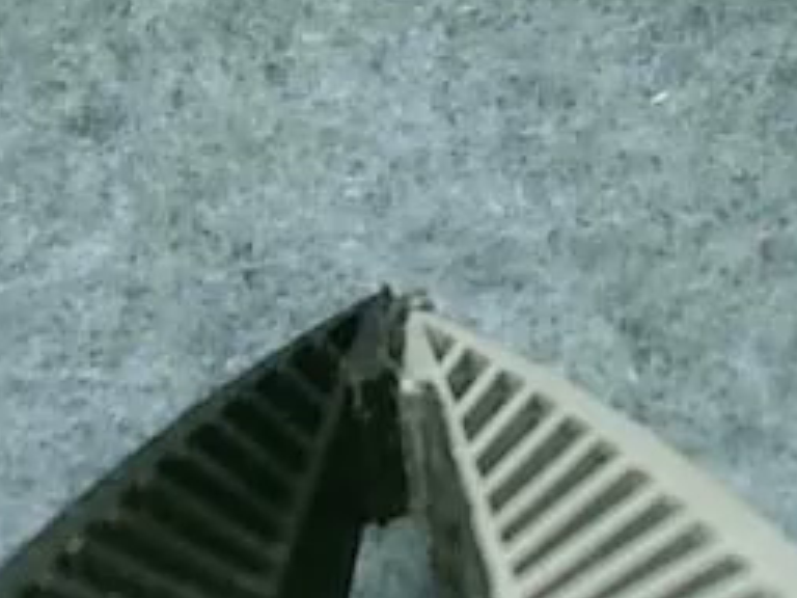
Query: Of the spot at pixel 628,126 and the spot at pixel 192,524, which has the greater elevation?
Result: The spot at pixel 192,524
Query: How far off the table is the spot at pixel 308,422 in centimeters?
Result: 1.7 centimeters
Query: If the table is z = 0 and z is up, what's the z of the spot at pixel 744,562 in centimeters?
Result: 3.9 centimeters
